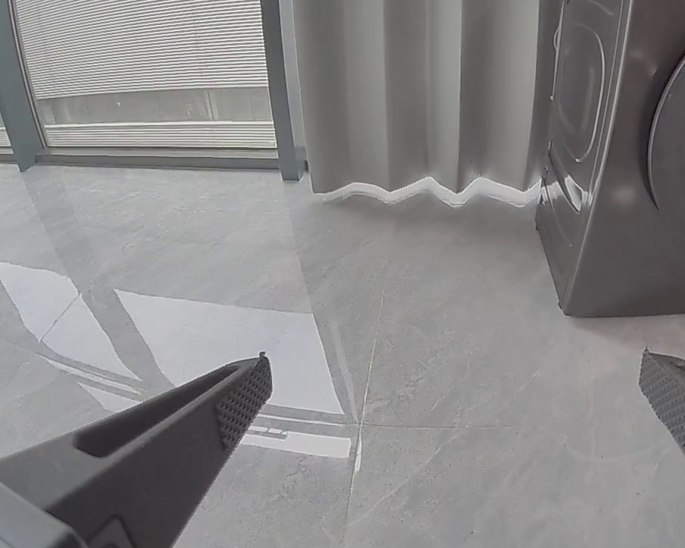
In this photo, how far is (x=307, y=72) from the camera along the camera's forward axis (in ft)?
3.278

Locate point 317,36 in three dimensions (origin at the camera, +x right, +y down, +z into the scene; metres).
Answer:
(-0.093, -0.625, 0.941)

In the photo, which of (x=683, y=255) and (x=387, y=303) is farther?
(x=387, y=303)

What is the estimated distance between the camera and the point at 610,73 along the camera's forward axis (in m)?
0.446

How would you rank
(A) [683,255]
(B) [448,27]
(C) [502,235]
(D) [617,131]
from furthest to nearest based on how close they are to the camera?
(C) [502,235]
(B) [448,27]
(A) [683,255]
(D) [617,131]

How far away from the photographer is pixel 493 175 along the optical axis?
3.735 feet

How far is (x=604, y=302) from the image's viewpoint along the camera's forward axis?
70.5 cm

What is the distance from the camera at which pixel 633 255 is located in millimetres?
611

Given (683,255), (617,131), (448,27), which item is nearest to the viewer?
(617,131)

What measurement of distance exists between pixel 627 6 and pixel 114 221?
4.932 feet

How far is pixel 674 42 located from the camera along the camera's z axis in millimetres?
356

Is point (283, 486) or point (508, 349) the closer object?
point (283, 486)

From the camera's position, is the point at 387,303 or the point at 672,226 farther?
the point at 387,303

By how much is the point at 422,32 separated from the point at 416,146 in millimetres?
347

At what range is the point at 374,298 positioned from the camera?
2.997 ft

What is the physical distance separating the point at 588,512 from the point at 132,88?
1.891 metres

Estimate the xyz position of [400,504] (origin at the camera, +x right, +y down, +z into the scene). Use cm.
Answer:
(7.0, 35.3, 57.9)

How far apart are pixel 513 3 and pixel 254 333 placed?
3.317 feet

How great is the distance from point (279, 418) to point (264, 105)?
3.533 feet

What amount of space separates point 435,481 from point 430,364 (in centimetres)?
22.7

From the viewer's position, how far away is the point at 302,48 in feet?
3.126

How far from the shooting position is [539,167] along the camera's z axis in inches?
40.70

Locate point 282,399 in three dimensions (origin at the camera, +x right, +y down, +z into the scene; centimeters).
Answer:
(-11.4, 23.1, 75.1)
